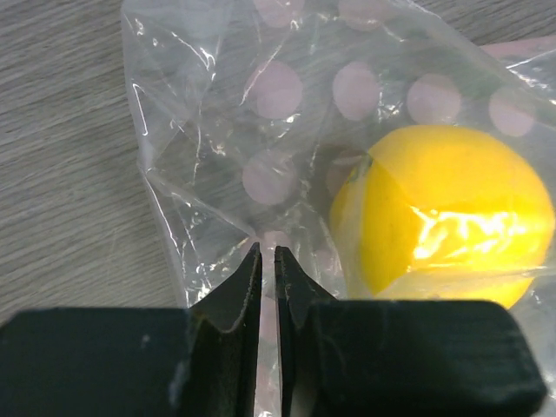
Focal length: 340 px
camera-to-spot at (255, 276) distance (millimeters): 109
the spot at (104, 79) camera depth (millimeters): 143
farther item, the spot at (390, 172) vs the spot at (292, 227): spot at (292, 227)
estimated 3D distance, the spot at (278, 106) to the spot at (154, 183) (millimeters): 68
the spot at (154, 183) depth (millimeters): 157
